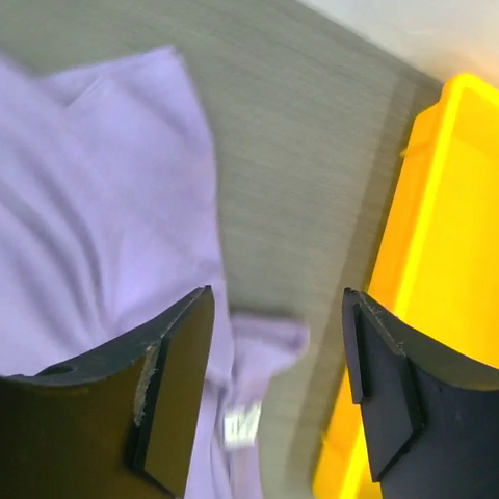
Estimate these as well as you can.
Not the length, the width: how wide is the small size label at [241, 420]? Answer in cm. No need to be exact.
3
So how far is the lavender cloth at [84, 218] from the small size label at [241, 420]? Answer in cm. No need to be exact.
18
I'd like to know which is nearer the camera: the lavender cloth at [84, 218] or the yellow tray at [496, 262].
lavender cloth
